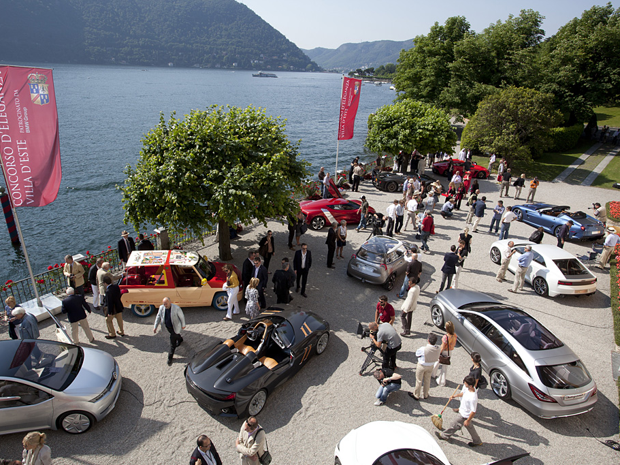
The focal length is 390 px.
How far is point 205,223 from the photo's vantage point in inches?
482

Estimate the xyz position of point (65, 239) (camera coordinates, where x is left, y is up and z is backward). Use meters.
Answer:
(14.22, -0.39, -22.23)

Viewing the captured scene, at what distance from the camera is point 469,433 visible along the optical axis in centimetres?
749

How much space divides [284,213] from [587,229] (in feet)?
46.6

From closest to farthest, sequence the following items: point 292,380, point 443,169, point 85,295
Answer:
point 292,380 → point 85,295 → point 443,169

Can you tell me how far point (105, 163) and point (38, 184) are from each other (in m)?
31.2

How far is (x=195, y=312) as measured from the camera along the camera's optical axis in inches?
450

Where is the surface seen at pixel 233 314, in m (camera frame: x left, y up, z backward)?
(2.24, -2.40, -11.25)

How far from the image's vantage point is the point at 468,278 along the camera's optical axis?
1451 centimetres

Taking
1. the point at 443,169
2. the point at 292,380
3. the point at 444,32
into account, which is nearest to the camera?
the point at 292,380

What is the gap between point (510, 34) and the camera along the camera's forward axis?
43.0 meters

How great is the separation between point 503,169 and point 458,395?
22.2m

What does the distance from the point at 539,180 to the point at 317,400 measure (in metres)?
29.0

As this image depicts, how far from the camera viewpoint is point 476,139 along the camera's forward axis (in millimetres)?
32459

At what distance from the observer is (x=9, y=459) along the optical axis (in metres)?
6.56

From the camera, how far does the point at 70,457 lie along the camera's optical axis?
6729 millimetres

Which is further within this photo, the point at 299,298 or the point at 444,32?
the point at 444,32

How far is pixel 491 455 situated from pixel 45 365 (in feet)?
27.8

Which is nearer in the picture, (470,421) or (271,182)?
(470,421)

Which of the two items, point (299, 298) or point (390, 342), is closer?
point (390, 342)

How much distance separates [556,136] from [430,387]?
40.6m

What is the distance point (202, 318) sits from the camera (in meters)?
11.1

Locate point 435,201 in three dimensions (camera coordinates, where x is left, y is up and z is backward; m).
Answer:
(-6.25, 1.52, -19.48)
